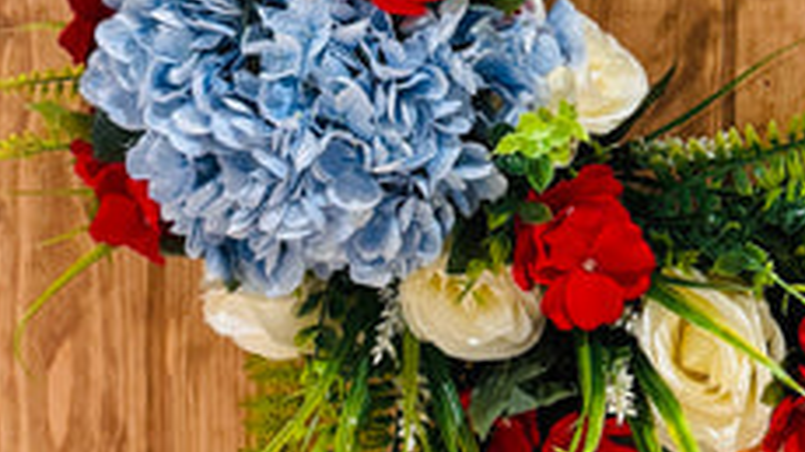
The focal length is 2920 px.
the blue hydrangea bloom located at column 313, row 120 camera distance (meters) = 1.01
